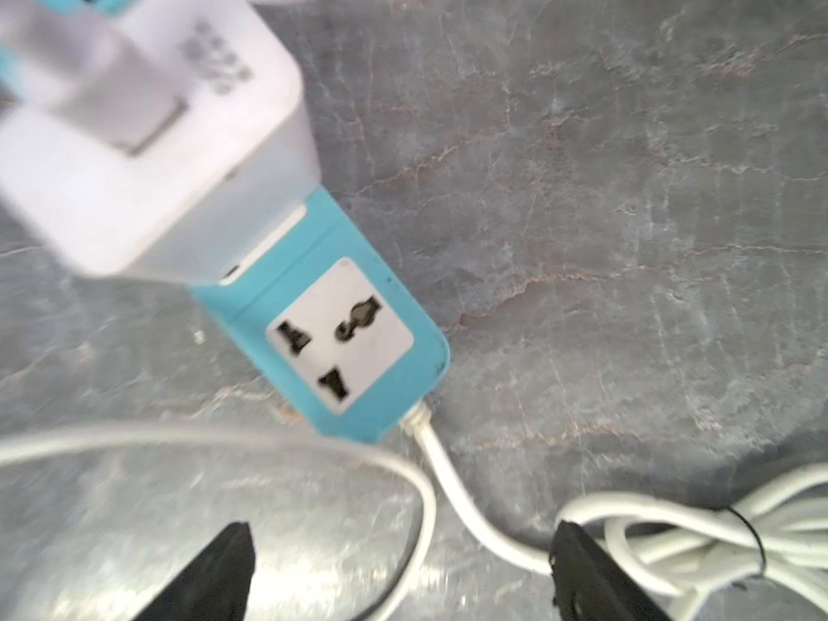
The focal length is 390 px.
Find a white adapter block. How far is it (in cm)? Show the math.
Location: (164, 214)
Endpoints: (52, 247), (284, 48)
Apparent size = sqrt((284 - 52)^2 + (247 - 48)^2) = 306 px
Physical size ≈ 5.2 cm
Depth = focal length * physical size / apparent size = 390 * 5.2 / 306 = 6.6 cm
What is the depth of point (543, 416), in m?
0.166
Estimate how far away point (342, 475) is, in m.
0.157
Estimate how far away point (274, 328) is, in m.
0.119
